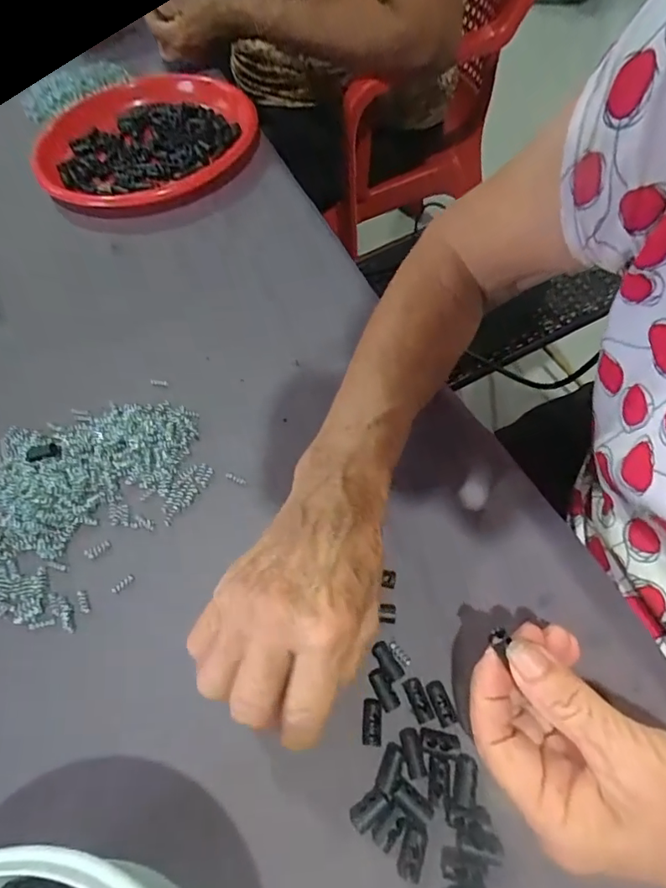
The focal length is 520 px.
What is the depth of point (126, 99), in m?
0.524
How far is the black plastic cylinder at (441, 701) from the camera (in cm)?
26.1
